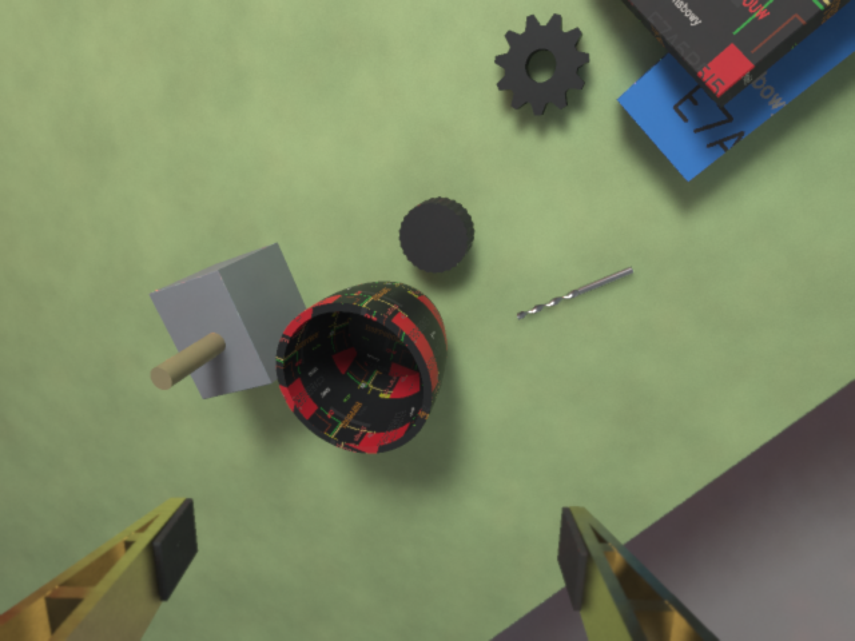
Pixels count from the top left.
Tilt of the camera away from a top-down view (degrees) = 27
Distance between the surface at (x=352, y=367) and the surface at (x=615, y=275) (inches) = 6
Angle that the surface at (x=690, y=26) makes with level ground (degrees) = 21
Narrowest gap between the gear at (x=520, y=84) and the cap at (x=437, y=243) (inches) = 2
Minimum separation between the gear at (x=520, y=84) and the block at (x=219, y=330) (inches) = 6
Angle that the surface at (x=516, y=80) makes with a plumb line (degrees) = 90
